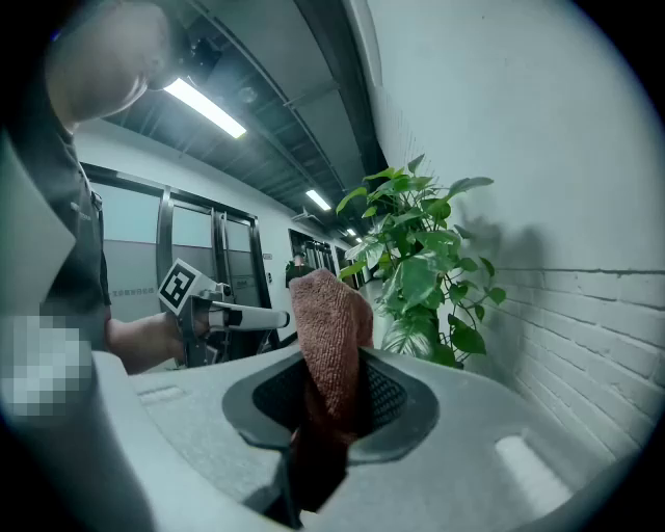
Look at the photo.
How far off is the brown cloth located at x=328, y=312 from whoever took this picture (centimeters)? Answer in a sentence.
Seen from the camera, the brown cloth located at x=328, y=312 lies at a depth of 8.8 cm.
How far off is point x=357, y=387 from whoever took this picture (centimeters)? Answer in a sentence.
Seen from the camera, point x=357, y=387 lies at a depth of 7.9 cm.
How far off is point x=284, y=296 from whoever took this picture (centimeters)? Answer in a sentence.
Seen from the camera, point x=284, y=296 lies at a depth of 309.6 cm.
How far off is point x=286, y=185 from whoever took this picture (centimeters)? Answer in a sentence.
Seen from the camera, point x=286, y=185 lies at a depth of 318.5 cm.
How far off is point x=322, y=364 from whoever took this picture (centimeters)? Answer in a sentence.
Seen from the camera, point x=322, y=364 lies at a depth of 7.7 cm.
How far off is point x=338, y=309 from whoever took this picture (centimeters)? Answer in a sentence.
Seen from the camera, point x=338, y=309 lies at a depth of 8.9 cm.
